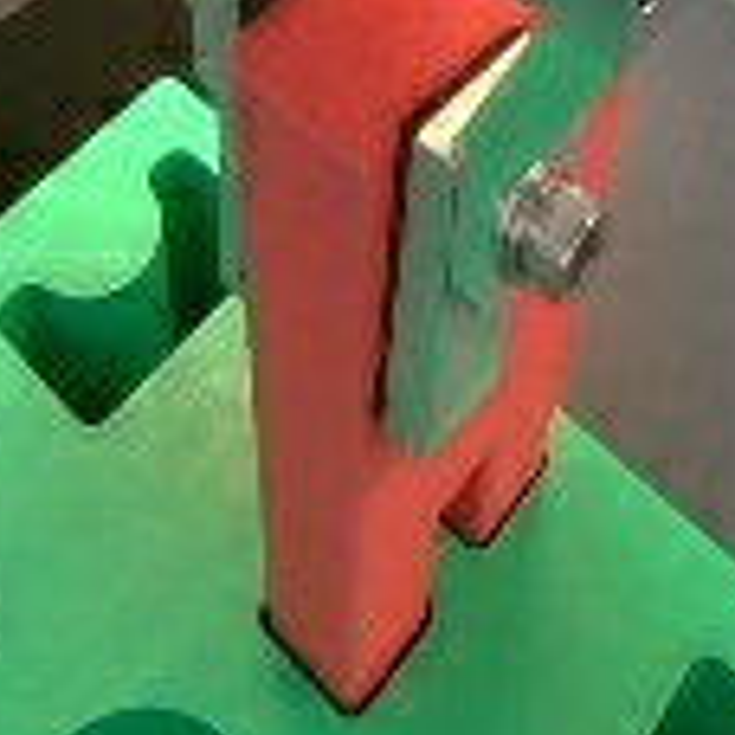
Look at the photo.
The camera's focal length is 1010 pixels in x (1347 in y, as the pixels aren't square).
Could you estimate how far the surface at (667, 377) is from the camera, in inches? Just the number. 11.8
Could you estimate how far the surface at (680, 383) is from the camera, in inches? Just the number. 11.8
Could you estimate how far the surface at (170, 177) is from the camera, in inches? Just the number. 10.4
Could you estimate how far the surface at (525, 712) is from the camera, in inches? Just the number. 7.6
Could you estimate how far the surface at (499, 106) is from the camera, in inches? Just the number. 4.5
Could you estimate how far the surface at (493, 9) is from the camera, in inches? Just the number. 5.2
